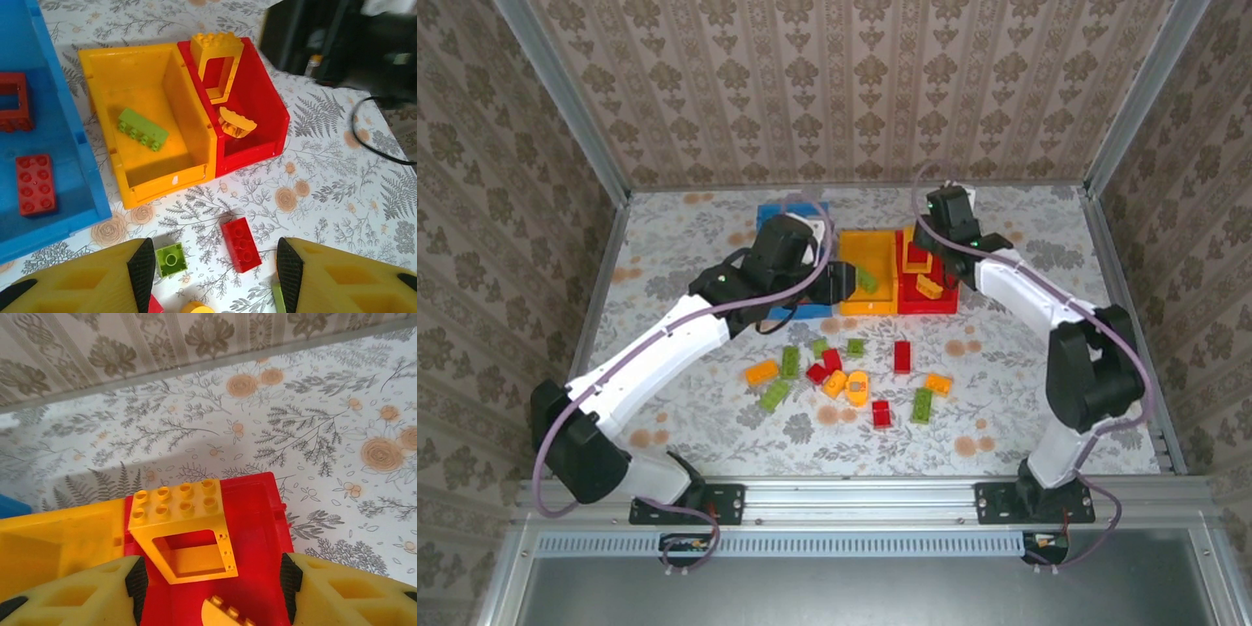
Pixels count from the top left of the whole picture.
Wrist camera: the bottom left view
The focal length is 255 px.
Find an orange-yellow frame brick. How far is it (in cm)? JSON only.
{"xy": [182, 528], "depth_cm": 16.9}
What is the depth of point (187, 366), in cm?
37.0
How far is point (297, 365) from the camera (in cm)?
33.4
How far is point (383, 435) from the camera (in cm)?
27.5
